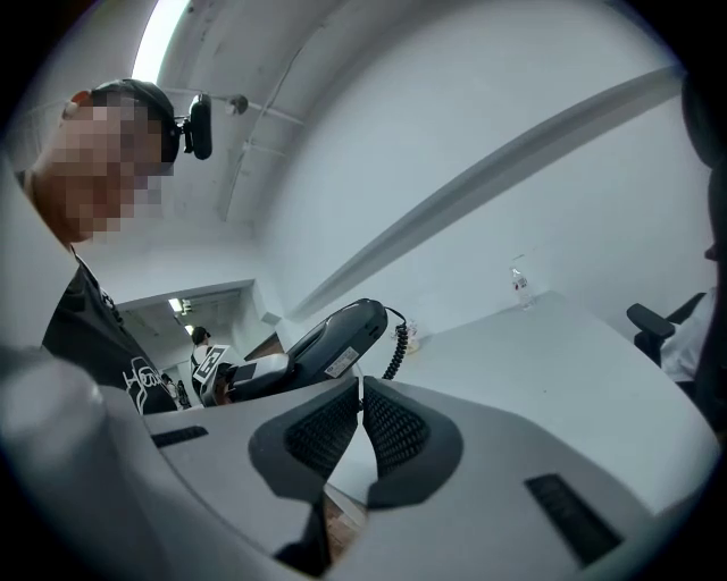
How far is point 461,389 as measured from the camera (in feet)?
1.34

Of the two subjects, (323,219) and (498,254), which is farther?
(323,219)

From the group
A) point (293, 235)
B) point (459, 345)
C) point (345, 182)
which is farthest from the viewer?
point (293, 235)

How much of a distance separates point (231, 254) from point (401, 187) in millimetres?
2196

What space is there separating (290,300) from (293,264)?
422 millimetres

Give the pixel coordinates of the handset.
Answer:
(335,334)

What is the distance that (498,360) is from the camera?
43.6 cm

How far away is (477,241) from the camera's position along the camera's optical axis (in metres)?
0.81

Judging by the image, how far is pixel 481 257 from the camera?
81.6 cm

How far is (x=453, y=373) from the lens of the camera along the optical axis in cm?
51.2

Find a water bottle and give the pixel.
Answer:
(519, 285)

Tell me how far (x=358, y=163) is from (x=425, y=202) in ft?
1.82

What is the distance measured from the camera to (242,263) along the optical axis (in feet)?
6.46

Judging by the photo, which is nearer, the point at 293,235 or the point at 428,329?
the point at 428,329

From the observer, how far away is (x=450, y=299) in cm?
96.1

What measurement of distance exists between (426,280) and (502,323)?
0.50 m

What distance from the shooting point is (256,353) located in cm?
342.9

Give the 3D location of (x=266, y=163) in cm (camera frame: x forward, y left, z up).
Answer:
(154.5, 111.1, 144.9)

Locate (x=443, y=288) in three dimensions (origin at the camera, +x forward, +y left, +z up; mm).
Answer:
(976, -480, 10)
